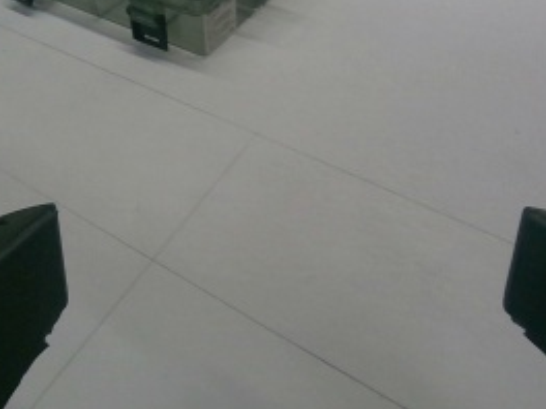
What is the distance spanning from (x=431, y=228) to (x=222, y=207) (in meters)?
0.102

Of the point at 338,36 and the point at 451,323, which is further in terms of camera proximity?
the point at 338,36

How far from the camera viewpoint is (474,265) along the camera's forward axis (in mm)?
211

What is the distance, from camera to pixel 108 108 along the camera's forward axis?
263 millimetres

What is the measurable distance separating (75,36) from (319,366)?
26.9 centimetres

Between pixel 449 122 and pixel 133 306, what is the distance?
0.643 ft

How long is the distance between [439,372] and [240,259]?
94 mm

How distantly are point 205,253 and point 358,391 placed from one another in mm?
88

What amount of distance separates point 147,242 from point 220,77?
12.2 cm

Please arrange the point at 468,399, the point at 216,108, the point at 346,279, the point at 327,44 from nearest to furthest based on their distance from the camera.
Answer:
the point at 468,399 < the point at 346,279 < the point at 216,108 < the point at 327,44

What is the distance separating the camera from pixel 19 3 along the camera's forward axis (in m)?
0.324

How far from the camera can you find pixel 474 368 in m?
0.185

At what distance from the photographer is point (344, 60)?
0.290 metres

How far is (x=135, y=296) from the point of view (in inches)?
7.77

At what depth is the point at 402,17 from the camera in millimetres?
317

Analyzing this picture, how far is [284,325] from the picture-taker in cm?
19.2

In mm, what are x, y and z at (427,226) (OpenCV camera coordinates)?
(73, 10, 222)

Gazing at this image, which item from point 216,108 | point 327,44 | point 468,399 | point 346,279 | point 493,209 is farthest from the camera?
point 327,44

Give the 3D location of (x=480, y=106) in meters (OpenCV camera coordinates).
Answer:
(0.119, -0.057, 0.267)

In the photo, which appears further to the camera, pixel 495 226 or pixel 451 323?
pixel 495 226

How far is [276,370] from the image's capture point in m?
0.181

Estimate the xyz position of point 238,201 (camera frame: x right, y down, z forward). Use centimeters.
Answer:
(-1.8, -0.2, 22.7)

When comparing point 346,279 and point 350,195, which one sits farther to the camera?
point 350,195
